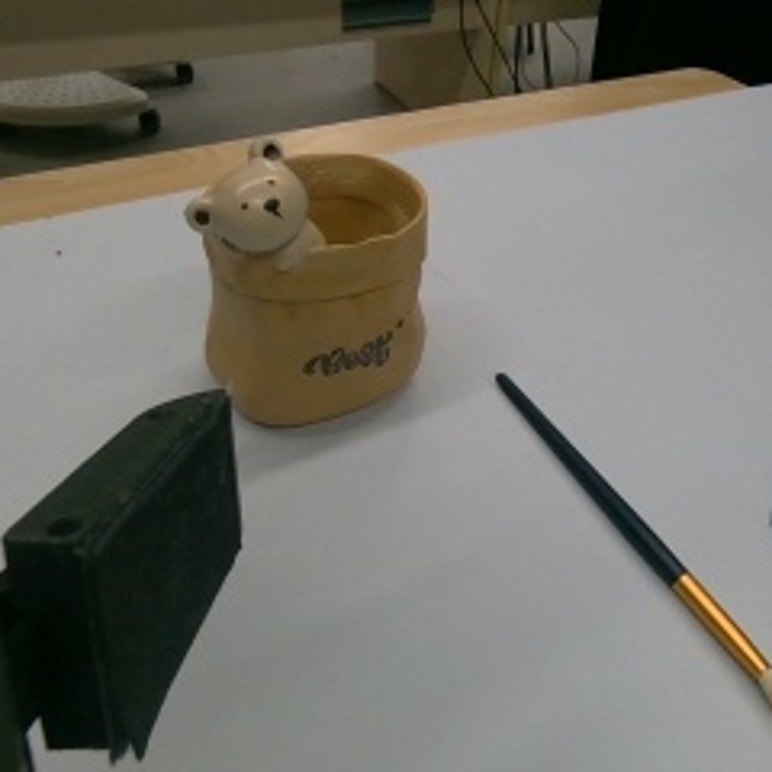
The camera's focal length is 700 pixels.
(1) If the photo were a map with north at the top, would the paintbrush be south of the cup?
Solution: yes
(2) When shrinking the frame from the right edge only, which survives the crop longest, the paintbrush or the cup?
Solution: the cup
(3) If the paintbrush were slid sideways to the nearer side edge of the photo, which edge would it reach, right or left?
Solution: right
